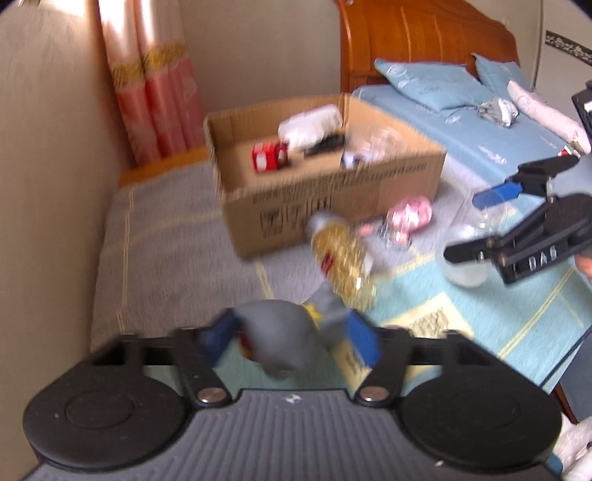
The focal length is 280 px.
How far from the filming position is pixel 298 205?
0.797ft

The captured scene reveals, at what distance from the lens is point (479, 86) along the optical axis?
3.385ft

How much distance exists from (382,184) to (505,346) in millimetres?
201

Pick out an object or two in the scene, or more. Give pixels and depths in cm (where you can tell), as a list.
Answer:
- grey figurine (281,333): 12.0 cm
- clear jar (467,275)
- cardboard box (333,207): 25.9 cm
- blanket (166,241): 29.0 cm

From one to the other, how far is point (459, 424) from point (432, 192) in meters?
0.307

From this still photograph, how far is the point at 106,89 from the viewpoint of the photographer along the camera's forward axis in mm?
416

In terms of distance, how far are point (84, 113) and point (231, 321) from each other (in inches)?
17.73

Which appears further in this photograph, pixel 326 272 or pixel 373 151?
pixel 373 151

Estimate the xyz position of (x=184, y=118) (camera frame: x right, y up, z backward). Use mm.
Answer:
(-271, 323, -594)

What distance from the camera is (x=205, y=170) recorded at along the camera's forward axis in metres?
0.391

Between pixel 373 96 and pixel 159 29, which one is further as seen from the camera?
pixel 373 96

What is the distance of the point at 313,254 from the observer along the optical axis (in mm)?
271

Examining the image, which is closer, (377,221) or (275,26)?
(377,221)

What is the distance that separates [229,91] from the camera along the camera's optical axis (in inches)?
43.12

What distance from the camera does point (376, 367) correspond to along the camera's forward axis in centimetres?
7.1

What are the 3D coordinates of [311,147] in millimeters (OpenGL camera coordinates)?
(26, 142, -372)

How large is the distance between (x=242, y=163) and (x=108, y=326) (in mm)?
271

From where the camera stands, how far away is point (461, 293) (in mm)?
227
